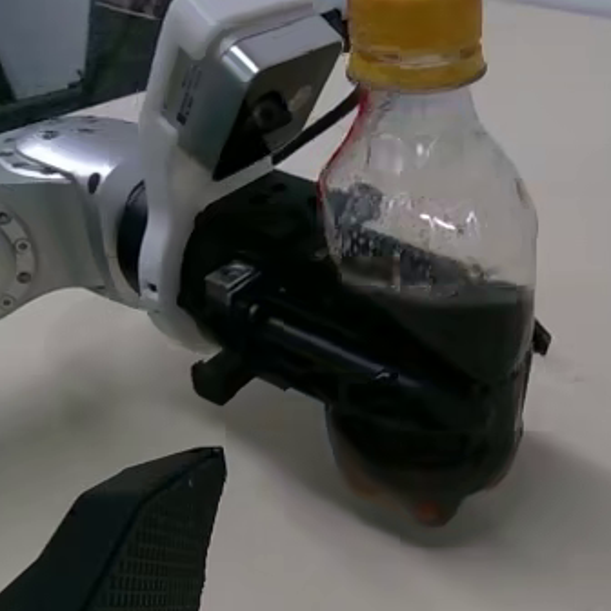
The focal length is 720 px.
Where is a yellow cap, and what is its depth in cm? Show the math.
Location: (413, 30)
Edges: (350, 35), (480, 35)
Size in the image = 480 − 350 = 130 px
Physical size ≈ 2.8 cm
Depth = focal length × physical size ÷ size in the image = 720 × 2.8 ÷ 130 = 15.5 cm
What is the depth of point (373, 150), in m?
0.169
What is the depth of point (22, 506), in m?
0.276
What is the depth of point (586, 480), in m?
0.260
